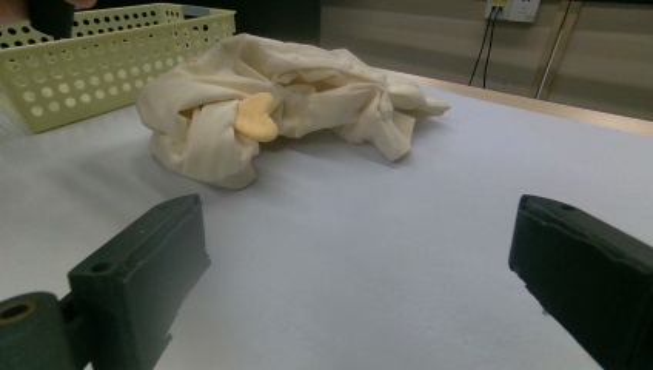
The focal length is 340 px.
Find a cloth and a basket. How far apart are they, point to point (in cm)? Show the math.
Cloth: pixel (293, 93), depth ≈ 28.7 cm
Basket: pixel (93, 62), depth ≈ 35.2 cm
Difference in the image plane ≈ 22.4 cm
Depth difference = 35.2 − 28.7 = 6.5 cm
Distance = √(difference in the image plane² + depth difference²) = √(22.4² + 6.5²) = 23.3 cm
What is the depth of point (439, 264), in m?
0.197
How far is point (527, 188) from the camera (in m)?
0.256
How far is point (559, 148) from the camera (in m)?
0.303
